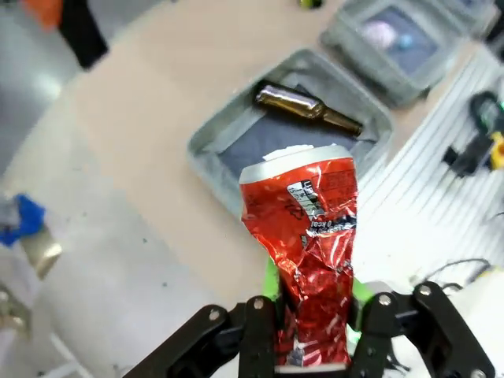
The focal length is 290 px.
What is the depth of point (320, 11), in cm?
53.8
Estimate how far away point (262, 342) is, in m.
0.08
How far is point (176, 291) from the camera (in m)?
1.29
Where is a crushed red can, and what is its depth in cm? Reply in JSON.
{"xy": [300, 194], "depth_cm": 10.8}
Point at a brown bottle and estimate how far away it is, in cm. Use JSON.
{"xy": [270, 94], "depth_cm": 44.9}
